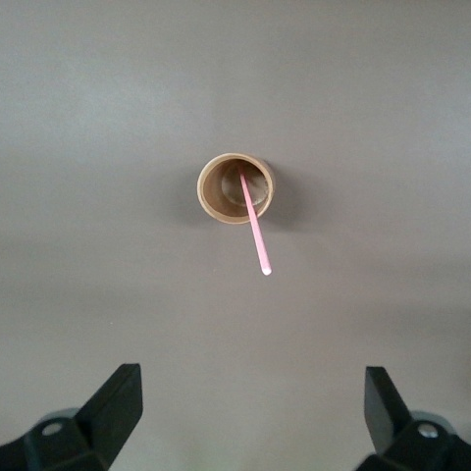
(1) Reading the picture as a north-up map, is the tan cup at pixel <219, 188> further north than the thin pink chopstick at pixel <265, 265>?
Solution: Yes.
(2) If the thin pink chopstick at pixel <265, 265> were perfectly sharp in this shot, would any blur on the tan cup at pixel <219, 188> come from it being in front of the focus or behind the focus?
Solution: Behind the focus.
(3) Pulled directly away from the camera, would the thin pink chopstick at pixel <265, 265> lead the way ahead of the tan cup at pixel <219, 188>?
Solution: No.
(4) To crop the thin pink chopstick at pixel <265, 265> out of the photo while keeping the tan cup at pixel <219, 188>, which edge should you trim from: top or bottom?
Solution: Bottom.
(5) Would telling the robot to swing its gripper leftward in the camera frame send it away from it or toward it, with respect to the tan cup at pixel <219, 188>?
Solution: Toward it.
